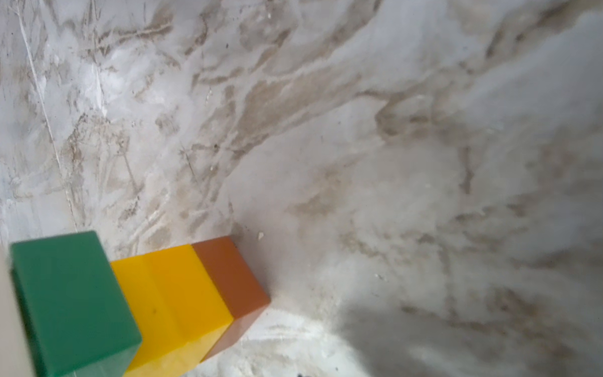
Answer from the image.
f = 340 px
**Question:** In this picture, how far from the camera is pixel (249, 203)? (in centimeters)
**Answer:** 12.8 cm

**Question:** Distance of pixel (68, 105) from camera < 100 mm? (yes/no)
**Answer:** No

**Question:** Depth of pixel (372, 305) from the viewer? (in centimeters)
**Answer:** 10.2 cm

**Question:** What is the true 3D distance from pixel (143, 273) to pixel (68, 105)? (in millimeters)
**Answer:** 191 mm

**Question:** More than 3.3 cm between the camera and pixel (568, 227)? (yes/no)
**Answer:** Yes

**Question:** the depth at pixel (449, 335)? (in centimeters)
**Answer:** 9.1 cm

